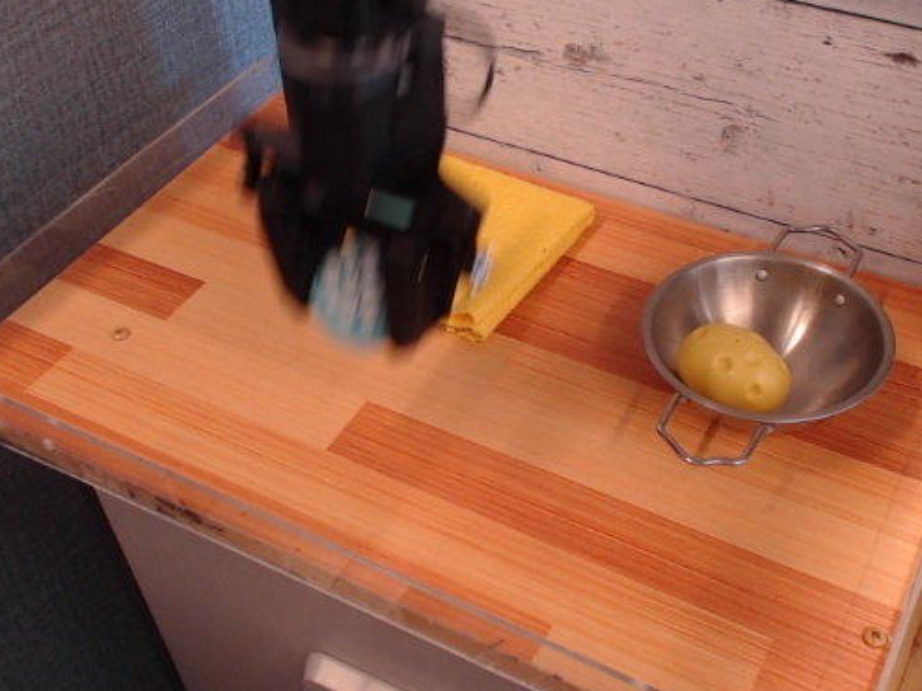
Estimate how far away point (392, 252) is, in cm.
37.2
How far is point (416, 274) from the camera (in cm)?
37.3
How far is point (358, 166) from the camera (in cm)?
36.2
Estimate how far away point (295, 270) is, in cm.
40.9
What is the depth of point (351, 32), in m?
0.334
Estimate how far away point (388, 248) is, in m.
0.373
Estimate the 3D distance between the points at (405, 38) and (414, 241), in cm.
6.4
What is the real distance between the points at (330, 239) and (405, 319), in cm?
5.4
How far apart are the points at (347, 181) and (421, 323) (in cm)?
6.2
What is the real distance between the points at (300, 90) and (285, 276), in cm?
8.1
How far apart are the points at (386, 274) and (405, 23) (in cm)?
8.1
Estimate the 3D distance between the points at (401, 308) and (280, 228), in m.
0.054
